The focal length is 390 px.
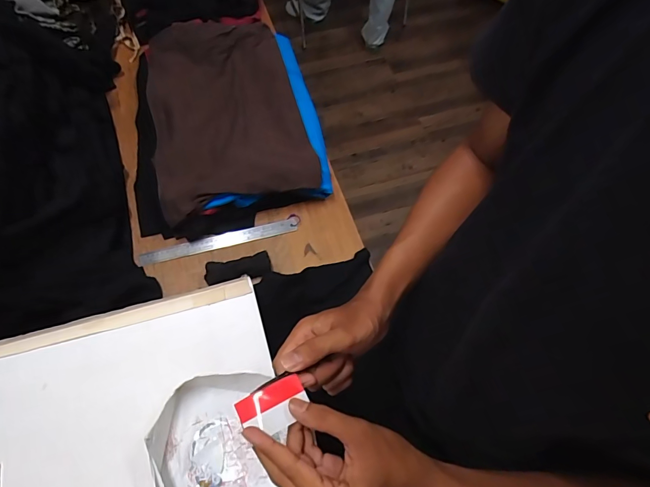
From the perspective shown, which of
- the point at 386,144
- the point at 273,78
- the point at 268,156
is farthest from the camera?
the point at 386,144

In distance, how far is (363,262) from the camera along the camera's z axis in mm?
762

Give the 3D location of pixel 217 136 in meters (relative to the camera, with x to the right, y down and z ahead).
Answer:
(-0.232, -0.232, 0.815)

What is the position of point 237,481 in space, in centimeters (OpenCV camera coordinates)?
(-10.7, 28.9, 46.4)

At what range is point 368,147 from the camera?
187.2 centimetres

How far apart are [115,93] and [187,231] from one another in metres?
0.45

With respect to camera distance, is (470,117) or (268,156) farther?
(470,117)

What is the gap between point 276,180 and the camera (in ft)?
2.50

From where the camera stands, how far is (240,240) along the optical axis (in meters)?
0.77

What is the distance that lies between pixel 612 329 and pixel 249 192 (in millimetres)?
580

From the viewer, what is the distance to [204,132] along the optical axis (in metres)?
0.82

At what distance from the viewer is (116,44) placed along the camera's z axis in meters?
0.99

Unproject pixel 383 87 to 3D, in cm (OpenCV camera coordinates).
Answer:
(30.1, -81.3, 203.0)

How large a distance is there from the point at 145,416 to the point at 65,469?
11.0 cm

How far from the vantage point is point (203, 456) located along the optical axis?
473 millimetres

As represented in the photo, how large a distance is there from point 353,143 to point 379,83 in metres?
0.42

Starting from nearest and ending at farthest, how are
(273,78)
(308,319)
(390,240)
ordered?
(308,319), (273,78), (390,240)

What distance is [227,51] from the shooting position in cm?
91.5

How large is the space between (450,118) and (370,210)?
0.69 metres

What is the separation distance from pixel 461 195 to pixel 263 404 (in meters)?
0.31

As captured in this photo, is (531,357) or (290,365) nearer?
(290,365)

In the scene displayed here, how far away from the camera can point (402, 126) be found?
1.95 m
